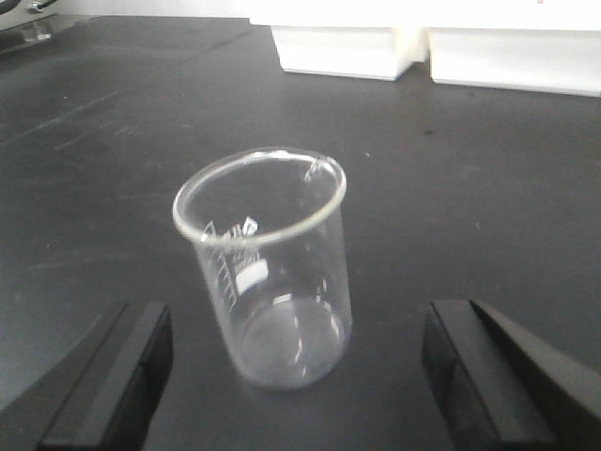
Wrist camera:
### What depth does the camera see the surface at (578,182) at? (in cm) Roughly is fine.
27 cm.

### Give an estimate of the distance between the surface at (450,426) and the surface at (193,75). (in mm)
Straight line: 508 mm.

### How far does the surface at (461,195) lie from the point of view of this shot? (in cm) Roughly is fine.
About 27 cm from the camera.

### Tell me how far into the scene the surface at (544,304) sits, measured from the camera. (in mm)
Somewhere near 196 mm.

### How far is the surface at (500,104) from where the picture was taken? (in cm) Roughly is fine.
About 37 cm from the camera.

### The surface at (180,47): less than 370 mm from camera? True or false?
false

